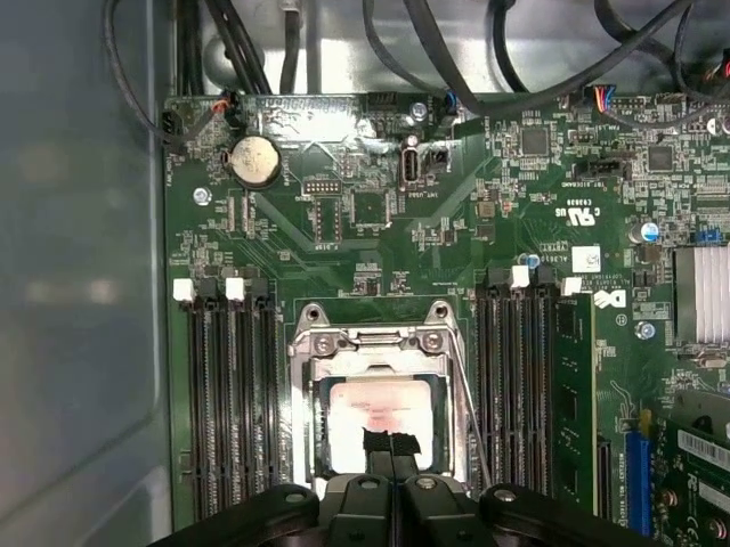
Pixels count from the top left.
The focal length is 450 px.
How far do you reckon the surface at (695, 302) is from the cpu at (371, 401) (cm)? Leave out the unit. 15
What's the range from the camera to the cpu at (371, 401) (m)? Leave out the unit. 0.19
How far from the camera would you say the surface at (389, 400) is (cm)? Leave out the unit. 19
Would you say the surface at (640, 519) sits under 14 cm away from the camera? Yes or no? no
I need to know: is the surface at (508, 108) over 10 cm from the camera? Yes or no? yes
